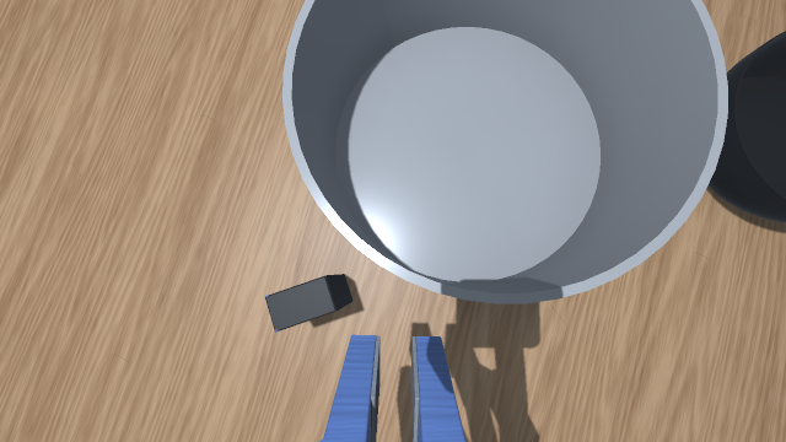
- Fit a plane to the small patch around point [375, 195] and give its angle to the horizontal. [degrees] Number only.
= 0
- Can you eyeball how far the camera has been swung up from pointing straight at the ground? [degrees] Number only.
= 8
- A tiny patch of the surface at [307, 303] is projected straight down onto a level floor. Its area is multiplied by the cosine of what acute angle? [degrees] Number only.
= 0
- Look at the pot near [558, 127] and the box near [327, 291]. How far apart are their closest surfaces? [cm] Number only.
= 2.6
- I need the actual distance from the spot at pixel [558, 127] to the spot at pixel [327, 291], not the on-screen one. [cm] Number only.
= 21.0
